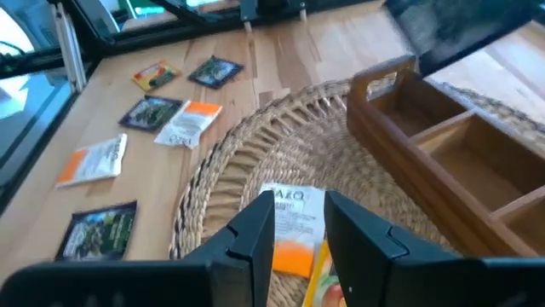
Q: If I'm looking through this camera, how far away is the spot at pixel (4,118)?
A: 83.6 in
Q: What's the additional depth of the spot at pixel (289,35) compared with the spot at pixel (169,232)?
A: 8.7 in
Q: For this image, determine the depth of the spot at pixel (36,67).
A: 22.0 in
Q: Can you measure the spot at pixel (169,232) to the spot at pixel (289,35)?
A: 15.0 in
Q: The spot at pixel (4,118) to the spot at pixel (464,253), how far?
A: 117.3 in
